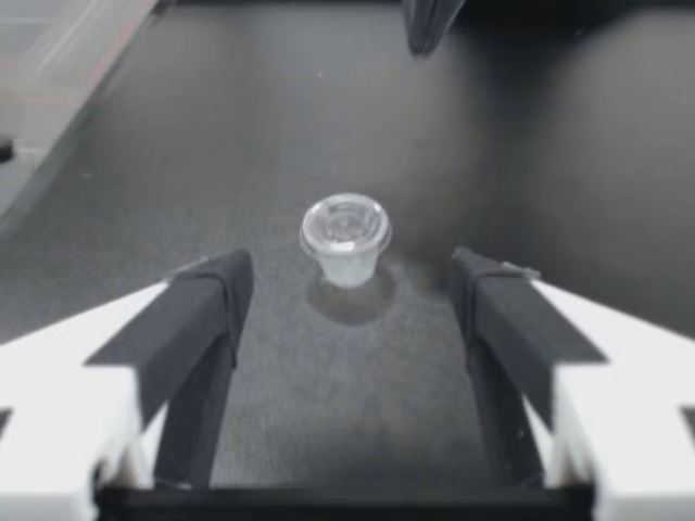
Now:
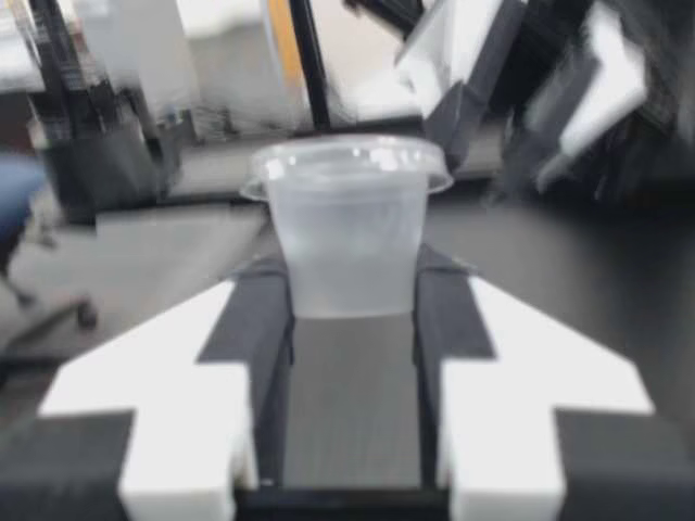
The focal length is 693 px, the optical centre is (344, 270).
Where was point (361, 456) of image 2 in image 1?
[263, 232]
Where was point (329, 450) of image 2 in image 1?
[235, 227]
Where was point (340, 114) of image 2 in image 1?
out of view
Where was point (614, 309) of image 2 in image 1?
[482, 110]
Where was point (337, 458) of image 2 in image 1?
[242, 234]
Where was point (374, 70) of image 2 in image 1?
out of view
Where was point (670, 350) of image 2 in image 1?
[522, 148]
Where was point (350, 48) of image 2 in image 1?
out of view
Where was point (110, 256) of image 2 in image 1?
out of view
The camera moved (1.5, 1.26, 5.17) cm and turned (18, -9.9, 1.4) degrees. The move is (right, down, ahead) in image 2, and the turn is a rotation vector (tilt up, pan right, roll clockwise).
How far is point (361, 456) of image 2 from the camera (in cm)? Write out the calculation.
Match in image 1: (263, 232)
Lens distortion: small
Without the rotation = (263, 232) rotated by (-18, 9.9, -1.4) degrees = (385, 455)
Disparity in x = 385 - 361 = 24 px
Pixels from centre = 385 - 344 = 41 px
Depth = (focal length * move right - pixels from centre * move ahead) / disparity = (693 * 1.5 - 41 * 5.17) / 24 = (1039.5 - 211.97) / 24 = 827.53 / 24 = 34.5 cm
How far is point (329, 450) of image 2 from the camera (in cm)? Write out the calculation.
Match in image 1: (235, 227)
Lens distortion: small
Without the rotation = (235, 227) rotated by (-18, 9.9, -1.4) degrees = (357, 450)
Disparity in x = 357 - 329 = 28 px
Pixels from centre = 357 - 344 = 13 px
Depth = (focal length * move right - pixels from centre * move ahead) / disparity = (693 * 1.5 - 13 * 5.17) / 28 = (1039.5 - 67.21) / 28 = 972.29 / 28 = 34.7 cm
